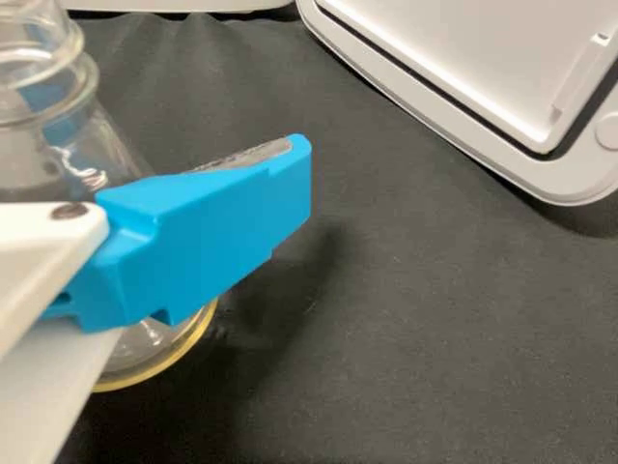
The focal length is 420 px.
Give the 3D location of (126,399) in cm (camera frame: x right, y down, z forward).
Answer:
(-6.6, 6.2, 15.8)

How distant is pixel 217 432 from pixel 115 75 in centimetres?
23.9

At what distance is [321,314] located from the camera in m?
0.185

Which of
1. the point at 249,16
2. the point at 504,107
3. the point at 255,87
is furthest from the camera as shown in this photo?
the point at 249,16

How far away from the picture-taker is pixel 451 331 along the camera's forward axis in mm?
184

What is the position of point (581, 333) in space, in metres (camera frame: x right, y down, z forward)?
(0.122, 0.045, 0.188)

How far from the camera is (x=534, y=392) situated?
0.170 m

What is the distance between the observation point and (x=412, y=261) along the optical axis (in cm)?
20.6

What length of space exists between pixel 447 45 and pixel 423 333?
0.160m

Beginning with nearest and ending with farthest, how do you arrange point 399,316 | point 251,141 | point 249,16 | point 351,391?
point 351,391, point 399,316, point 251,141, point 249,16

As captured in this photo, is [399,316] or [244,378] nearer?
[244,378]

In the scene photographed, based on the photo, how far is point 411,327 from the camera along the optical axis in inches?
7.25

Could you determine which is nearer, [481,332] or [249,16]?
[481,332]

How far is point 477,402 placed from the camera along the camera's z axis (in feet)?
0.546

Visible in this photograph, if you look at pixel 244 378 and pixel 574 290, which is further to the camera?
pixel 574 290

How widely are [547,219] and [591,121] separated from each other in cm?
6.0

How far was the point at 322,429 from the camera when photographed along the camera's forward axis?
0.156 m

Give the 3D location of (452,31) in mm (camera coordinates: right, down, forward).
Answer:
(80, -109, 230)

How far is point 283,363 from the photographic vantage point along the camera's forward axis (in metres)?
0.170

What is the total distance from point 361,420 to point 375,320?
4.2 cm

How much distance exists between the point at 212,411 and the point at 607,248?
208 mm

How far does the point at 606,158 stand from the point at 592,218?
0.184ft

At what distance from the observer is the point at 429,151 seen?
257 mm
